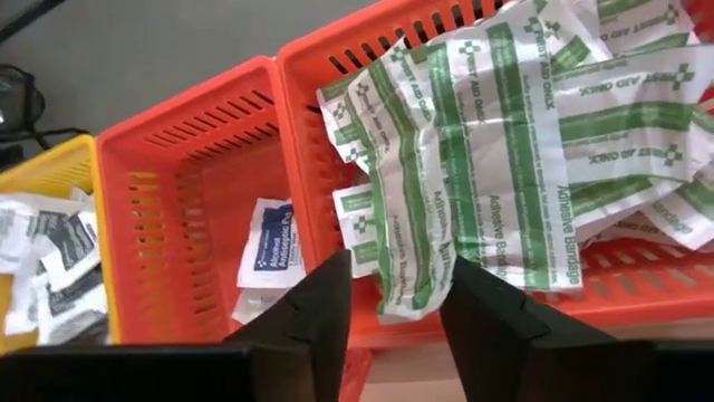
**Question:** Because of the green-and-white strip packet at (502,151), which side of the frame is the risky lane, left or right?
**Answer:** right

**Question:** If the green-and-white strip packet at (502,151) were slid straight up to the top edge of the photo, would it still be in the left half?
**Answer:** no

